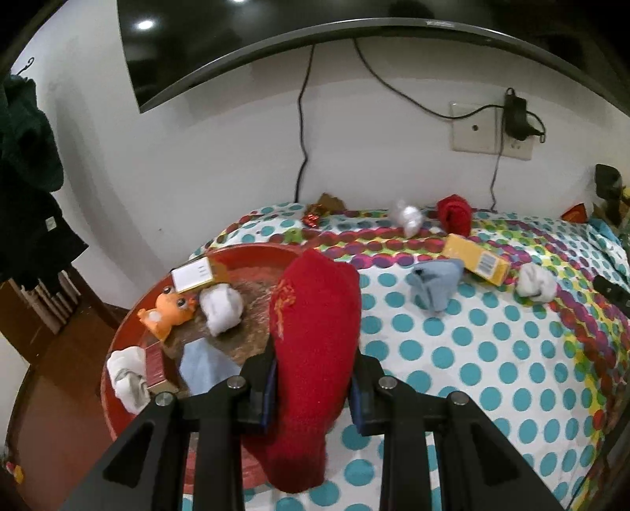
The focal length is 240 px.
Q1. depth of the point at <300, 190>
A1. 44.5 cm

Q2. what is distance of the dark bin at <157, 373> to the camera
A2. This photo doesn't show any dark bin.

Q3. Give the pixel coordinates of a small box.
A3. <194, 275>

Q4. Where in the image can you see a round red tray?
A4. <236, 256>

